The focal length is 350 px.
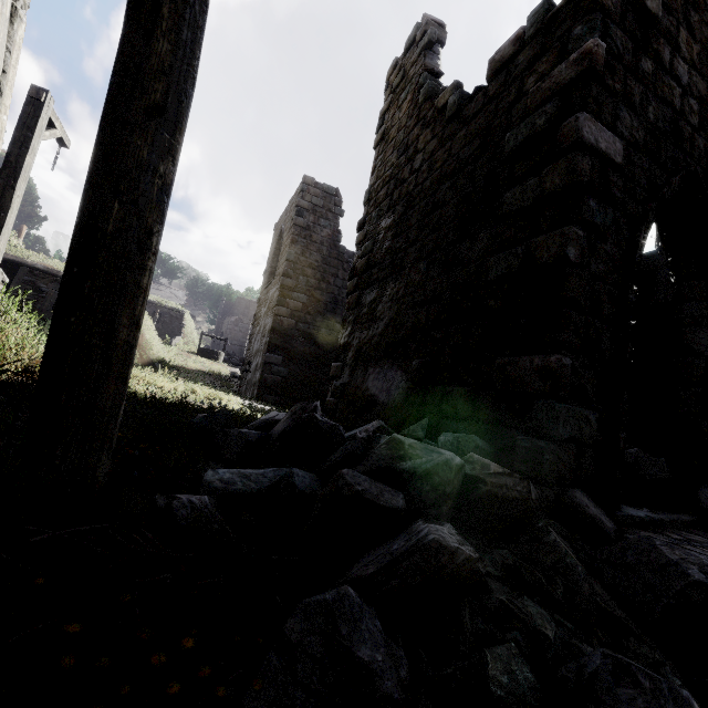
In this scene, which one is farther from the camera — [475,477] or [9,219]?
[9,219]

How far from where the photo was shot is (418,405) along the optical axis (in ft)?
16.7

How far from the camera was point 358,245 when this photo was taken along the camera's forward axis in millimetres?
8930

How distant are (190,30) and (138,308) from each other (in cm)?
173

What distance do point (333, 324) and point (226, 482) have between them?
45.4 ft

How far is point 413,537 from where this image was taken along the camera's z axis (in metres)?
1.78

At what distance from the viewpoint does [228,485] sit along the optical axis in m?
2.65

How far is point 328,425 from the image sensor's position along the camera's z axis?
3.47m

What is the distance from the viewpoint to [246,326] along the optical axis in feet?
153

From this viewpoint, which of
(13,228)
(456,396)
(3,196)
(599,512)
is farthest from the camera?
(13,228)

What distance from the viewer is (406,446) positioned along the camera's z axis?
8.16ft

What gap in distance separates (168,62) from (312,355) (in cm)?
1386

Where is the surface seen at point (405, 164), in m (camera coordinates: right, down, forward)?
(1.08, -3.98, 7.43)

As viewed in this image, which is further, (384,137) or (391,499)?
(384,137)

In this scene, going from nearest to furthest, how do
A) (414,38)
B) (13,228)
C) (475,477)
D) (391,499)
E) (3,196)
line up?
(391,499), (475,477), (3,196), (414,38), (13,228)

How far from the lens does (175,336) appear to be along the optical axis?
1052 inches

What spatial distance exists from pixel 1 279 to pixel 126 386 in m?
6.51

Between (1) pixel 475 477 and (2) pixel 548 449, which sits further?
(2) pixel 548 449

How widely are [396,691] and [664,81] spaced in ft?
21.2

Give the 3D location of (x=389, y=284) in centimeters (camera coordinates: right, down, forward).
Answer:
(69, -133, 682)

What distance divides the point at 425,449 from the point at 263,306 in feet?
55.5

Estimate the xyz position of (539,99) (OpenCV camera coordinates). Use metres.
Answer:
(2.17, -2.98, 4.14)

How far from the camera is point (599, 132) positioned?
143 inches
